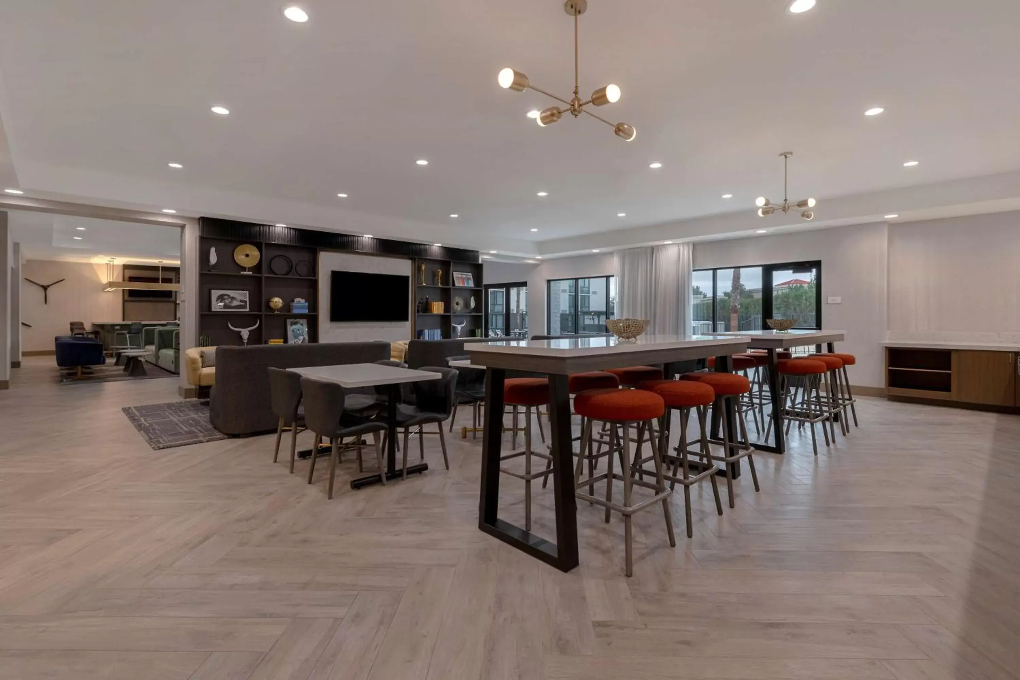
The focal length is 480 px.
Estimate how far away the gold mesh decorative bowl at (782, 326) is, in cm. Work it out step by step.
Edges: (766, 322), (795, 322)
True size ≈ 29.2 cm
Size in the image = 795 - 766 = 29 px
Distance from the camera = focal length × true size / size in the image = 480 × 29.2 / 29 = 483.3 cm
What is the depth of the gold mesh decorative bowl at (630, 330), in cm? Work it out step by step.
Edges: (605, 322), (650, 322)
True size ≈ 26.1 cm
Size in the image = 650 - 605 = 45 px
Distance from the camera = focal length × true size / size in the image = 480 × 26.1 / 45 = 278.4 cm
